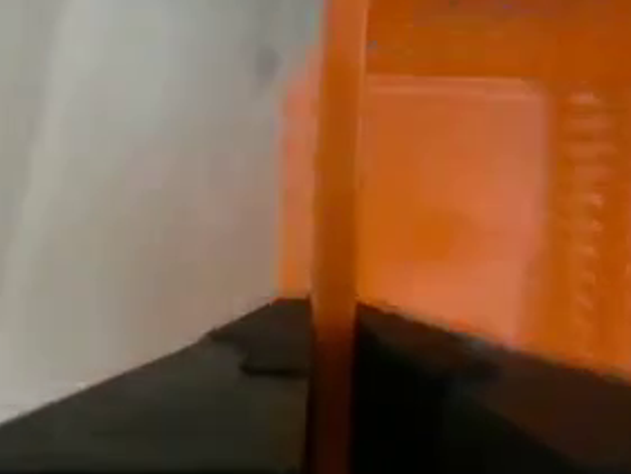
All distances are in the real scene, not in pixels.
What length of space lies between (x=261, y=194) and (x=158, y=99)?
0.166ft

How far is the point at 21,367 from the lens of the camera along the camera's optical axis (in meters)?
0.232

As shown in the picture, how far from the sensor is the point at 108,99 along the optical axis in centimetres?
24.7

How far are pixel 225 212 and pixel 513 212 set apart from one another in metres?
0.115

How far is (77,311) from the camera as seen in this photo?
0.239 metres

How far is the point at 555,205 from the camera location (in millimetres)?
178

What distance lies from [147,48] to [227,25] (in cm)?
3.2

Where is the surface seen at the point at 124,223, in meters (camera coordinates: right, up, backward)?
(-0.067, 0.005, -0.247)

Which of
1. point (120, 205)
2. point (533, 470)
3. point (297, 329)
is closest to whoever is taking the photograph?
point (533, 470)

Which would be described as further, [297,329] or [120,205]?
[120,205]

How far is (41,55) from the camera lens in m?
0.239

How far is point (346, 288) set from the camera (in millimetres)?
86

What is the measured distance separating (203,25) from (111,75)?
39 millimetres

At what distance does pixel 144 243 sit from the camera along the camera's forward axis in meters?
0.249

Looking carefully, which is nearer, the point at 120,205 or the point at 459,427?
the point at 459,427

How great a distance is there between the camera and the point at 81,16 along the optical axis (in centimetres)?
24.4

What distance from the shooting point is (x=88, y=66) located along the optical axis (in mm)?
245

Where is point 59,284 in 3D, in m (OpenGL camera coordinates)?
(-0.087, -0.016, -0.238)

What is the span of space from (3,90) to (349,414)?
19.7 centimetres

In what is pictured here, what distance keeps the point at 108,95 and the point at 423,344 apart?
0.656 feet

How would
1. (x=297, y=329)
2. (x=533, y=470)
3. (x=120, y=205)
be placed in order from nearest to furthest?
(x=533, y=470), (x=297, y=329), (x=120, y=205)

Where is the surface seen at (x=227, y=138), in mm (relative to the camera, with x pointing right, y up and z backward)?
(-33, 36, -262)
